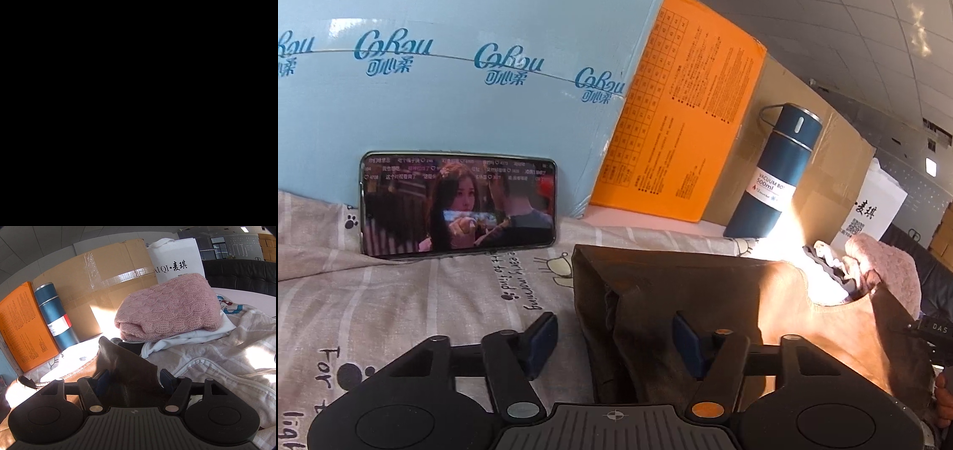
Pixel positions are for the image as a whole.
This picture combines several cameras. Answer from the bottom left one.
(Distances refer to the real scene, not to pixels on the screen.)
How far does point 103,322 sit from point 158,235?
552.4 cm

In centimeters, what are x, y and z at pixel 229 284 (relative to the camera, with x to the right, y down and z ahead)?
(111.3, -65.0, 106.5)

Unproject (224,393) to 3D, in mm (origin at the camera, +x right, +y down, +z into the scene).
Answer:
(59, 34, 62)

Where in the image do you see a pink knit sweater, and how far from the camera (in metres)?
[169,307], 0.223 metres

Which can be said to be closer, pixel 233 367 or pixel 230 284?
pixel 233 367

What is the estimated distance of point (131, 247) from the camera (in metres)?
0.355

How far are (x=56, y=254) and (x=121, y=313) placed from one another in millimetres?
4199

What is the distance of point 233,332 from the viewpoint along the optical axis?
0.182 m

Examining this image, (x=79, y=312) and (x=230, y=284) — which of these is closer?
(x=79, y=312)

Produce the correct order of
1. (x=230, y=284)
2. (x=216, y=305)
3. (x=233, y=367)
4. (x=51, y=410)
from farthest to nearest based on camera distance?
(x=230, y=284) > (x=216, y=305) > (x=233, y=367) > (x=51, y=410)

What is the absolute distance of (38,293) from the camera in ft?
0.851

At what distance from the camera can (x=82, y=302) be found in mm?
384

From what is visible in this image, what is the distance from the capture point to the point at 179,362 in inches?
7.02

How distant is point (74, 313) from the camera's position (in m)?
0.390

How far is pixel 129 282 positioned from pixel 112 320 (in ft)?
0.469

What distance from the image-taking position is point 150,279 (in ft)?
1.362

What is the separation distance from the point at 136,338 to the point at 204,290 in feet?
0.539

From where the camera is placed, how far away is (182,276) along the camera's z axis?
0.802 ft
